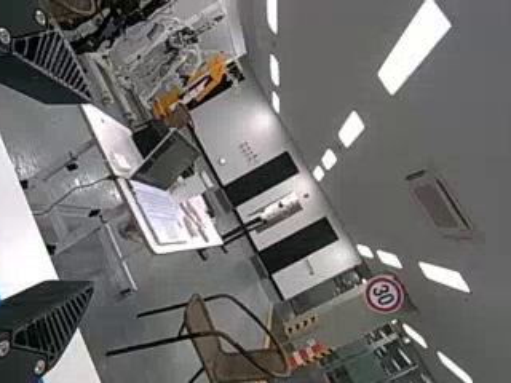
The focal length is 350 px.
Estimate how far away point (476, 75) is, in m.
2.372
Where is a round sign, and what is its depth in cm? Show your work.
Position in the image: (384, 288)
Opposite edges: (366, 294), (403, 294)
Apparent size = 403 - 366 = 37 px
Actual size ~ 46.3 cm
Depth = focal length * actual size / apparent size = 350 * 46.3 / 37 = 438.0 cm
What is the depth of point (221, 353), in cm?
190.9
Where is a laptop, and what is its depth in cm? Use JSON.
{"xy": [174, 155], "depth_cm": 129.3}
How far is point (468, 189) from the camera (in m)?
3.176
